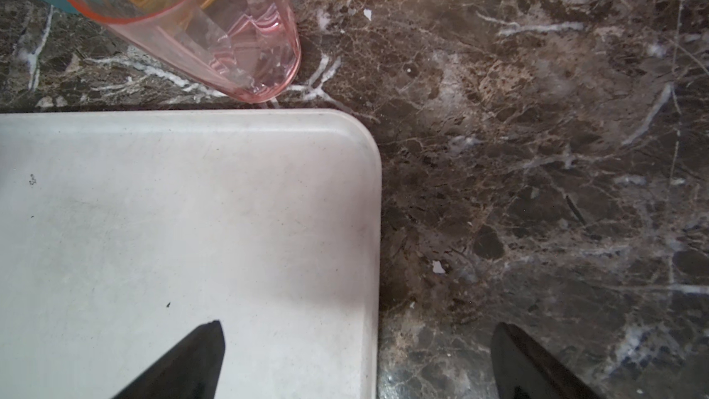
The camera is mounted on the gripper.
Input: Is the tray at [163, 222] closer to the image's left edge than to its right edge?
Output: yes
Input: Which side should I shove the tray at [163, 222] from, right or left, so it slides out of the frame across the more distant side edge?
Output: left
